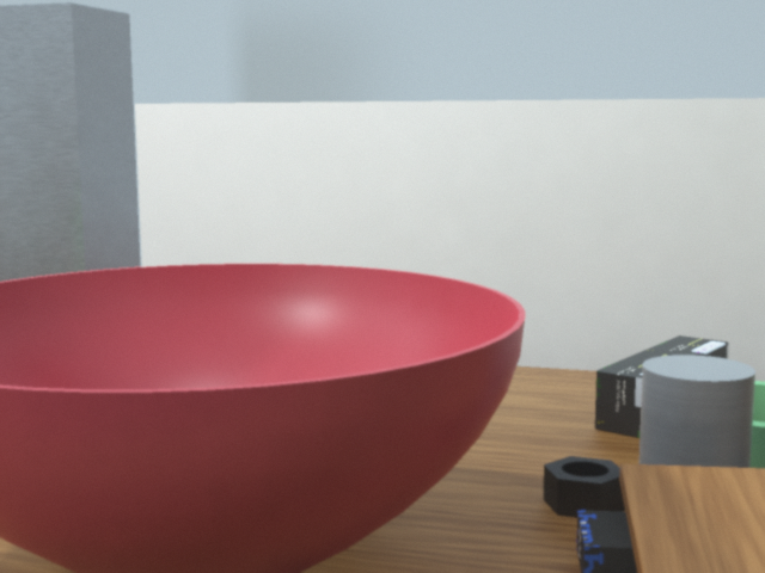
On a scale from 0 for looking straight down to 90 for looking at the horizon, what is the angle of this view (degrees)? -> around 81 degrees
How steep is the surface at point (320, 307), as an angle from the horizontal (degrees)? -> around 72 degrees
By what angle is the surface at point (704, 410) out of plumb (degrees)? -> around 0 degrees
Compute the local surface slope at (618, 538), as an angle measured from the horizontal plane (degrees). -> around 0 degrees
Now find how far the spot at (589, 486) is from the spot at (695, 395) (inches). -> around 2.4 inches
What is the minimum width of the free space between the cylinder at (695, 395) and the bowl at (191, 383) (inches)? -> around 2.9 inches
